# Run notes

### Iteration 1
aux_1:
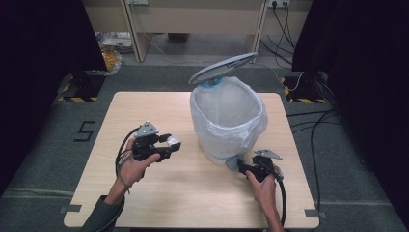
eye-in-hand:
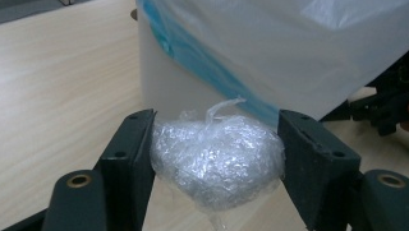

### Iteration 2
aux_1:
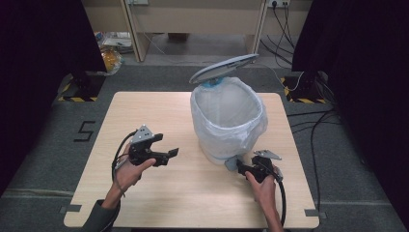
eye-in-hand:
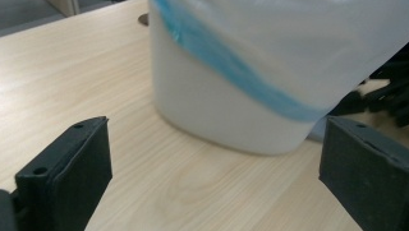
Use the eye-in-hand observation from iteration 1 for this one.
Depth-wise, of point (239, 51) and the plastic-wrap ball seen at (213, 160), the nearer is the plastic-wrap ball seen at (213, 160).
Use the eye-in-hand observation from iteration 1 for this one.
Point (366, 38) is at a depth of 0.16 meters.
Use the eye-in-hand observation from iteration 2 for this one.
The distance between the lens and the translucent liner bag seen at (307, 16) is 0.16 meters.
